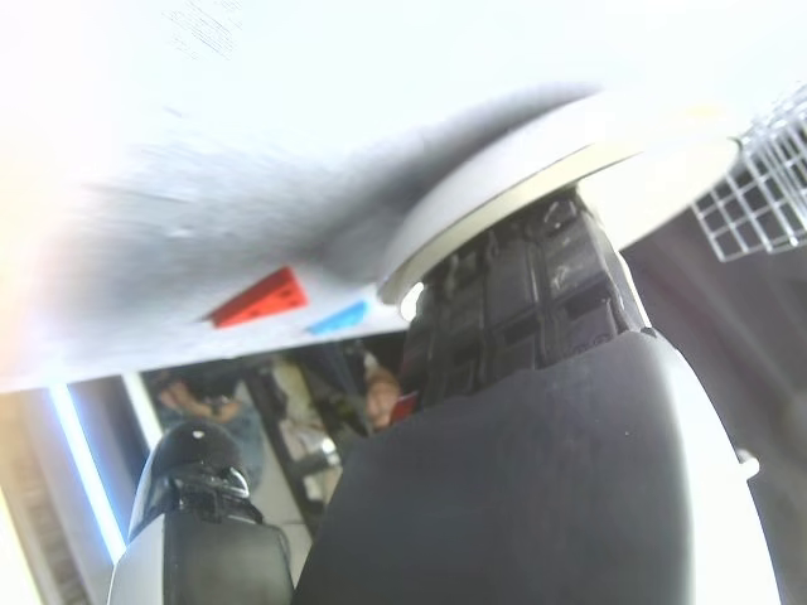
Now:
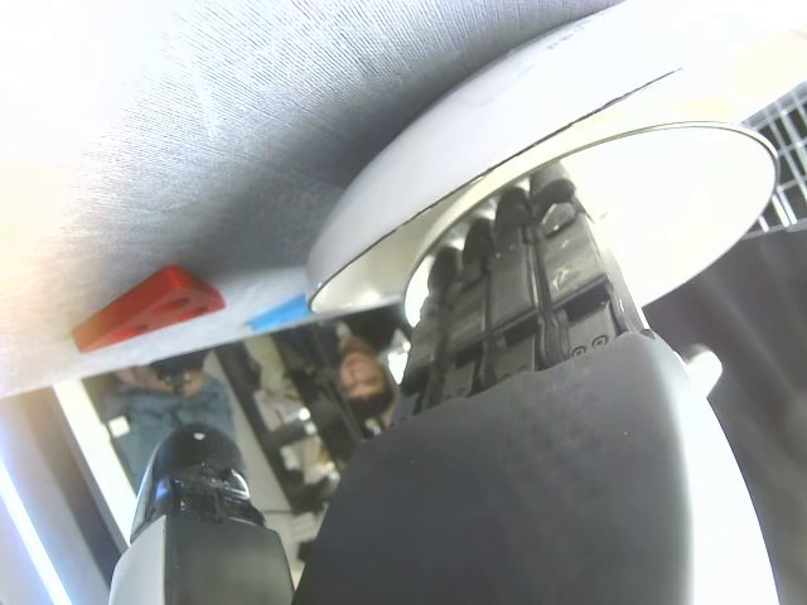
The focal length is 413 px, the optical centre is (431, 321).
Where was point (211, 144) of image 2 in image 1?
[334, 186]
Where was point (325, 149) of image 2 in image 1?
[393, 188]
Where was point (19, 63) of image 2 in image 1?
[272, 150]
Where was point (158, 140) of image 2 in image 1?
[310, 185]
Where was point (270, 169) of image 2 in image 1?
[359, 201]
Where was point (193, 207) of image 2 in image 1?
[311, 224]
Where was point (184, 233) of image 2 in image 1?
[299, 242]
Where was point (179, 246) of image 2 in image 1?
[292, 251]
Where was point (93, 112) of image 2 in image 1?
[289, 171]
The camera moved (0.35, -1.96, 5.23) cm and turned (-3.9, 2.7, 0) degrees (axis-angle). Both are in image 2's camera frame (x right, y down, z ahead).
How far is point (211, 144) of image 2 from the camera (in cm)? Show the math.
Same point in image 1: (334, 186)
Lens distortion: small
Corrected for the turn = (334, 186) rotated by (3.9, -2.7, 0) degrees = (310, 152)
Parallax in x = 310 - 211 = 99 px
Pixels from centre = 310 - 431 = -121 px
Depth = (focal length · move right - pixels from centre · move ahead) / parallax = (413 · 0.35 - (-121) · 5.23) / 99 = (144.55 - (-632.83)) / 99 = 777.38 / 99 = 7.9 cm
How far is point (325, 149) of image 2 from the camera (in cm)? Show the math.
Same point in image 1: (393, 188)
Lens distortion: small
Corrected for the turn = (393, 188) rotated by (3.9, -2.7, 0) degrees = (372, 155)
Parallax in x = 372 - 325 = 47 px
Pixels from centre = 372 - 431 = -59 px
Depth = (focal length · move right - pixels from centre · move ahead) / parallax = (413 · 0.35 - (-59) · 5.23) / 47 = (144.55 - (-308.57)) / 47 = 453.12 / 47 = 9.6 cm
